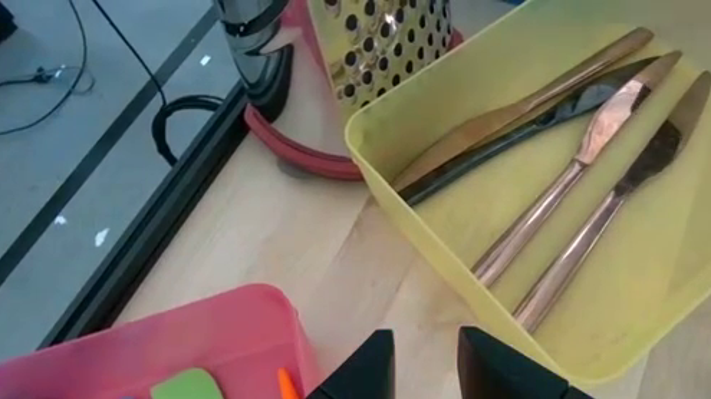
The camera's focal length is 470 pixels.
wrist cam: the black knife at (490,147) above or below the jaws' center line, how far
Up 0.022 meters.
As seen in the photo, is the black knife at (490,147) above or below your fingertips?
Above.
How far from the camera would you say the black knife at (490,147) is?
About 0.313 meters.
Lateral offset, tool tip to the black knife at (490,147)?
Right 0.064 meters.
